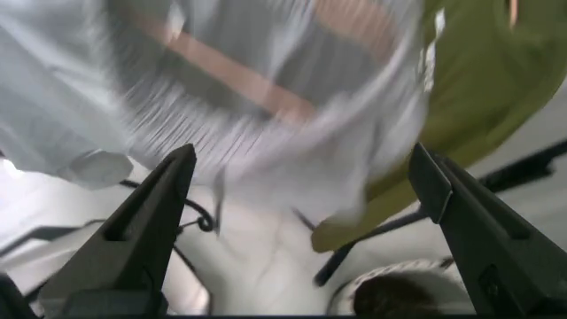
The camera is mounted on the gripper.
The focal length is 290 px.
Find the depth of the surface at <52, 194>. Use centimetres. -> 96.6 cm
Find the depth of the surface at <247, 237>. Use centimetres. -> 104.4 cm
Find the depth of the surface at <386, 252>. Use centimetres. -> 112.1 cm
Find the depth of the surface at <520, 200>. Use centimetres. -> 112.9 cm
